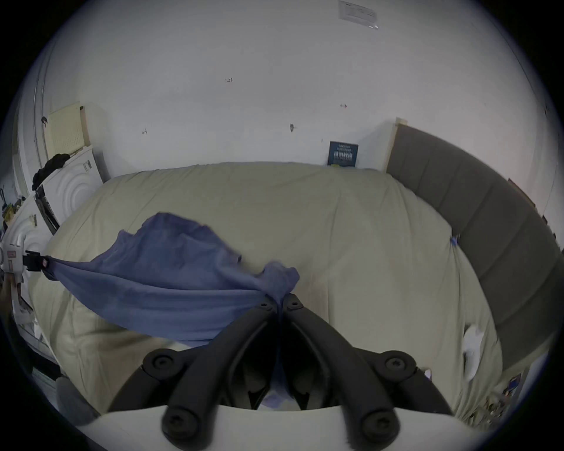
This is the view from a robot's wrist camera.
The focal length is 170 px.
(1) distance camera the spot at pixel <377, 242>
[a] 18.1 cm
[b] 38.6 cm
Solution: b
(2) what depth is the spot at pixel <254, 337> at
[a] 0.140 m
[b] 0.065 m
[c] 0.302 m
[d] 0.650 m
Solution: b
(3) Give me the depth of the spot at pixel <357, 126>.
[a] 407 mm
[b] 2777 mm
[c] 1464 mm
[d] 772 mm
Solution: d
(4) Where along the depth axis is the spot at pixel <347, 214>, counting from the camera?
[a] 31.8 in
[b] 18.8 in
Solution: b
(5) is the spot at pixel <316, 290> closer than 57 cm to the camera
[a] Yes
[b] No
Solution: a
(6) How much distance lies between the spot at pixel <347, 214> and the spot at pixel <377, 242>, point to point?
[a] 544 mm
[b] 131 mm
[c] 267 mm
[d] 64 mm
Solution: b
